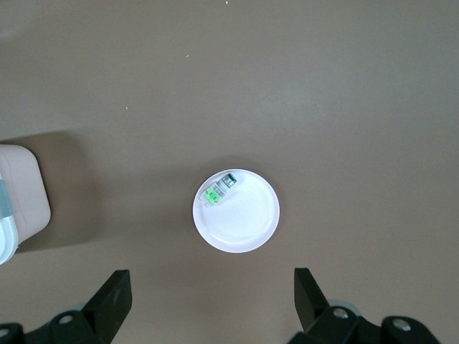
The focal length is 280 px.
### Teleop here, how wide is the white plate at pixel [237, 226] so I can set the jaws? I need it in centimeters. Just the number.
18

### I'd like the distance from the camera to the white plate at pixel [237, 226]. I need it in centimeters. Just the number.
61

